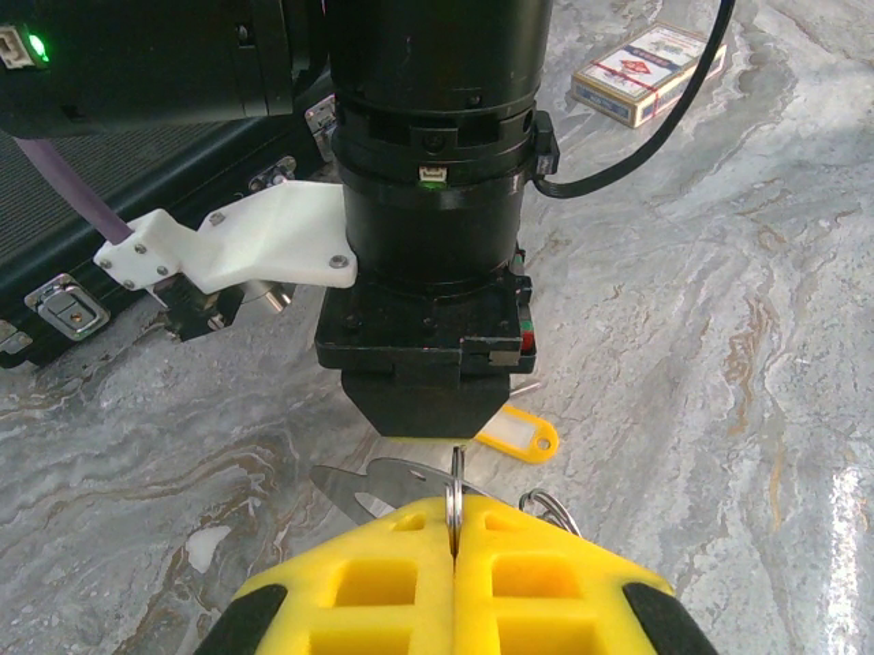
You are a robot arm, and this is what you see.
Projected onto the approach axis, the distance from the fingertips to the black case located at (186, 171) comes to twenty-five centimetres.
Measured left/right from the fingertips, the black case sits sixteen centimetres to the left.
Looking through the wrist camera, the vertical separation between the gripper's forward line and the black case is two centimetres up.
